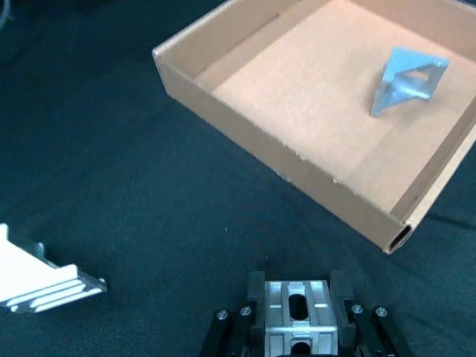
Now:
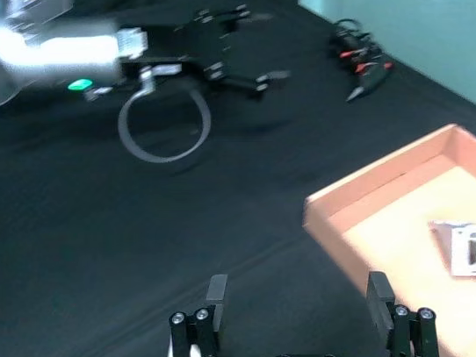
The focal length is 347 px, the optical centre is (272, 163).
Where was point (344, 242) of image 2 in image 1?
[203, 91]
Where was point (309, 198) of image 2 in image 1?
[155, 52]
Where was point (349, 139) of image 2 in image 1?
out of view
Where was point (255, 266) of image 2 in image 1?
[113, 149]
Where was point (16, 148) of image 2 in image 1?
out of view
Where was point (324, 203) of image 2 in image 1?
[179, 58]
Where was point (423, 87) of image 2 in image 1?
out of view
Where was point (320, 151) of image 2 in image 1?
[180, 9]
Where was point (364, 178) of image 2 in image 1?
[225, 21]
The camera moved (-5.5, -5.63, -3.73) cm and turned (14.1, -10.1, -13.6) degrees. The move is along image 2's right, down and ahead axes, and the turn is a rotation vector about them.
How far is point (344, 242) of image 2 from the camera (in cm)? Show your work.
In image 1: (203, 91)
Lens distortion: small
Corrected for the turn = (203, 91) rotated by (-14.1, 10.1, 13.6) degrees = (274, 171)
Parallax in y = 171 - 242 = -71 px
Pixels from centre = 171 - 163 = 8 px
Depth = (focal length * move down - pixels from centre * move ahead) / parallax = (347 * (-5.63) - 8 * (-3.73)) / (-71) = (-1953.61 - (-29.84)) / (-71) = -1923.77 / (-71) = 27.1 cm
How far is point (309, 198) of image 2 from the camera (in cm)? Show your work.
In image 1: (155, 52)
Lens distortion: small
Corrected for the turn = (155, 52) rotated by (-14.1, 10.1, 13.6) degrees = (241, 128)
Parallax in y = 128 - 198 = -70 px
Pixels from centre = 128 - 163 = -35 px
Depth = (focal length * move down - pixels from centre * move ahead) / parallax = (347 * (-5.63) - (-35) * (-3.73)) / (-70) = (-1953.61 - 130.55) / (-70) = -2084.16 / (-70) = 29.8 cm
